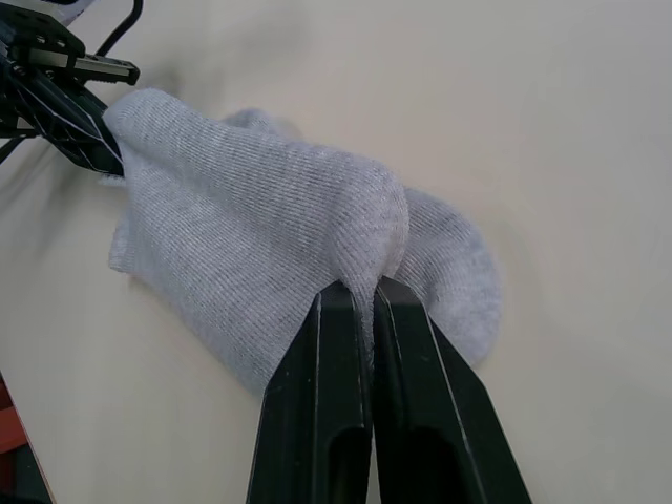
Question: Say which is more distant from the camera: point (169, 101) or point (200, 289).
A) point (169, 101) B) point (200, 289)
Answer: A

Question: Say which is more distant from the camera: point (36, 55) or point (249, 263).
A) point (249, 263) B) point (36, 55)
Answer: B

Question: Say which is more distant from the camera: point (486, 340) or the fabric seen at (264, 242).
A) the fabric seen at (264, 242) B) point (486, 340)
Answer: A

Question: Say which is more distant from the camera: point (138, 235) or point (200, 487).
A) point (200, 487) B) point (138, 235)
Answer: B

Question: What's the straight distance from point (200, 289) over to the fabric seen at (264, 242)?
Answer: 0.025 meters

